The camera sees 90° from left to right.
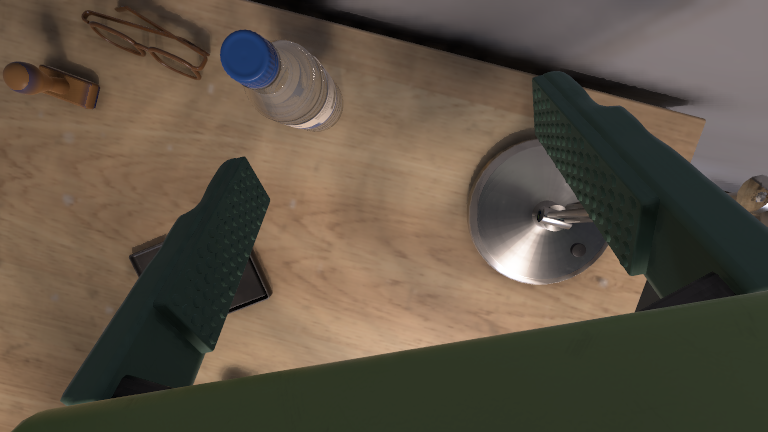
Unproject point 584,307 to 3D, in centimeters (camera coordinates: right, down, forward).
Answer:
(24.4, 11.1, 47.2)

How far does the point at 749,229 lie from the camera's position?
2.46 inches

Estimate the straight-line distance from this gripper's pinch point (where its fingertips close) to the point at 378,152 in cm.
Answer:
31.1

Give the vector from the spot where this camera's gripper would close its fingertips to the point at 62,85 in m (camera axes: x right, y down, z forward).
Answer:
(-0.353, -0.117, 0.281)

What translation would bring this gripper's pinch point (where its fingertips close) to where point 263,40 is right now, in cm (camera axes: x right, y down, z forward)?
(-7.3, -7.8, 8.6)

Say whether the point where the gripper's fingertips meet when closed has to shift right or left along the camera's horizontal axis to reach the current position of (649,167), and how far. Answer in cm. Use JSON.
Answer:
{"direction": "right", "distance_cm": 5.3}

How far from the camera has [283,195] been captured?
0.462 meters

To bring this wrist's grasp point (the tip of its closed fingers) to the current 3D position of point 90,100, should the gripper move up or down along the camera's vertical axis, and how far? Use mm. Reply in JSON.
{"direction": "up", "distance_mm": 105}

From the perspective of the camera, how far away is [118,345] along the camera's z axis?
0.274 feet

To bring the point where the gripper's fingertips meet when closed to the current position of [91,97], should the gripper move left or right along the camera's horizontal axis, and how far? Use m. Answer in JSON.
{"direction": "left", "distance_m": 0.332}

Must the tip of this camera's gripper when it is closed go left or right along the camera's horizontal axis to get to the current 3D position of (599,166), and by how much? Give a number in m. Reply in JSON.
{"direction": "right", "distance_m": 0.049}

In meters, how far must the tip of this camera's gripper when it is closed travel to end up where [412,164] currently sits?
0.312

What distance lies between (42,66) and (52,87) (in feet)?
0.136

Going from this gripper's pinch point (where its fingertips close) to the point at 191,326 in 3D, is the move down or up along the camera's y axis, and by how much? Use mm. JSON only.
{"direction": "down", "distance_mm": 54}

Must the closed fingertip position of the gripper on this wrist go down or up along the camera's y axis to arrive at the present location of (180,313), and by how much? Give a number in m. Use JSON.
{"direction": "down", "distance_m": 0.050}

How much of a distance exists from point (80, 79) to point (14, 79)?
0.207ft

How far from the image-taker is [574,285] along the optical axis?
1.538 ft

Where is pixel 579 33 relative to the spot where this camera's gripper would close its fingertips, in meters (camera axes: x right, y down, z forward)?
(0.175, -0.138, 0.206)

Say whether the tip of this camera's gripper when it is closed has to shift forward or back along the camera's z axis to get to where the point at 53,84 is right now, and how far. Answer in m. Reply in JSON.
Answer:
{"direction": "forward", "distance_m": 0.271}
